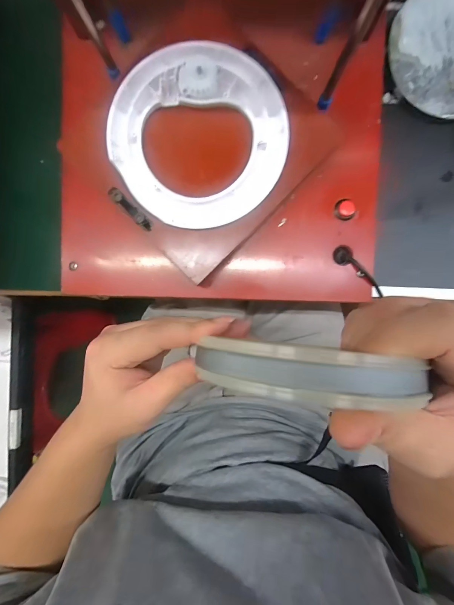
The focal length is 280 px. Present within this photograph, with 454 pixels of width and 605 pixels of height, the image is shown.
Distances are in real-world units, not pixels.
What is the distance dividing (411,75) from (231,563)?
47.2 cm

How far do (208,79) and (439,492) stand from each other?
1.234ft

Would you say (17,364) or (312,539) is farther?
(17,364)

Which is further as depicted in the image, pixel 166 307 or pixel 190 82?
pixel 166 307

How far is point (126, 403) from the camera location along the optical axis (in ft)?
0.685

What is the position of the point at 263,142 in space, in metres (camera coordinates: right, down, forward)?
(0.028, -0.121, 0.213)

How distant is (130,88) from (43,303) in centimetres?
47.3

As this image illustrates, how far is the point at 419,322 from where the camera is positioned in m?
0.112

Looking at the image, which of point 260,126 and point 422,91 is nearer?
point 260,126

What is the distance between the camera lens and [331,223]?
0.817 feet

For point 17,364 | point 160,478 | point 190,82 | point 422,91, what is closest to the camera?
point 190,82

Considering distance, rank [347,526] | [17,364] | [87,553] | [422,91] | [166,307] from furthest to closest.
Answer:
[17,364] > [166,307] > [422,91] > [347,526] > [87,553]

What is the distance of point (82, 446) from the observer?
226mm

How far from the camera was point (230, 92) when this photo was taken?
0.211m

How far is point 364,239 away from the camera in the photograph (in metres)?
0.246

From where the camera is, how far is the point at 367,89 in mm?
238

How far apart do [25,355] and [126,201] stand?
1.530ft

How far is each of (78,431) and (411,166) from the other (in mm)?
404

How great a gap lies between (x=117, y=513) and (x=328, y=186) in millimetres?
368

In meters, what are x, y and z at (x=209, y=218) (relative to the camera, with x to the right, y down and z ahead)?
(-0.014, -0.065, 0.218)

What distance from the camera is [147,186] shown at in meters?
0.218

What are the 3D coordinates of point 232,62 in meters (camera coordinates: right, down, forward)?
(0.004, -0.178, 0.209)

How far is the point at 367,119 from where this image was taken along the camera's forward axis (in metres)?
0.240
